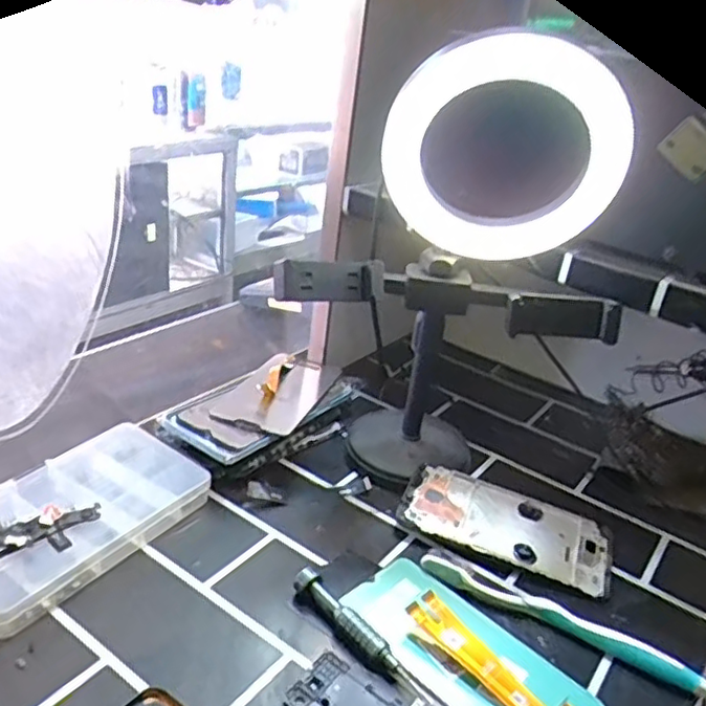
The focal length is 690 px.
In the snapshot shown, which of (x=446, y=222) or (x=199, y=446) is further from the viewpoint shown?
(x=199, y=446)

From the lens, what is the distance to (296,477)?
0.559 m

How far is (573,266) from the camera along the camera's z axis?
499 millimetres

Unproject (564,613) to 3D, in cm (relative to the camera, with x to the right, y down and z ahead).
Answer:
(13.6, 16.7, 44.2)

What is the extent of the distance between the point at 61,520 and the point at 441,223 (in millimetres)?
317

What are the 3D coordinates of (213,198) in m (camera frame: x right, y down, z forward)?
(-0.382, -0.422, 1.881)

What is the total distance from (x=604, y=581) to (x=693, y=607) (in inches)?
2.46

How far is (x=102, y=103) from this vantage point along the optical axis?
1806 millimetres

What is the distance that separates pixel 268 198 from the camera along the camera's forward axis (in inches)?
88.19

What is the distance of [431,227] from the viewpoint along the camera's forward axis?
0.482 meters

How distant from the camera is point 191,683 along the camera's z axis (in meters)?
0.380

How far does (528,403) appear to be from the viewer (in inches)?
28.42

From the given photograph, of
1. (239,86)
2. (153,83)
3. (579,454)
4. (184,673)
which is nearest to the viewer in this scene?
(184,673)

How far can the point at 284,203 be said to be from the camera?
218.4 centimetres

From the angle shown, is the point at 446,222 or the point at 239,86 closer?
the point at 446,222

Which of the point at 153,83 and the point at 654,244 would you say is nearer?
the point at 654,244

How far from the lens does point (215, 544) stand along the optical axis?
481 mm

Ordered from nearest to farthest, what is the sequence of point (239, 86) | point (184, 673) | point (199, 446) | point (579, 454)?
point (184, 673) → point (199, 446) → point (579, 454) → point (239, 86)

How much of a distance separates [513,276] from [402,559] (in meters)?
0.225

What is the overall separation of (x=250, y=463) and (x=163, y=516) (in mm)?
85

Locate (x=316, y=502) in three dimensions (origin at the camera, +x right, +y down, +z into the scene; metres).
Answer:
(-0.028, 0.116, 0.536)

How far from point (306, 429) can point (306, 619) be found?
0.193 metres

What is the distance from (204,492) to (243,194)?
1820mm
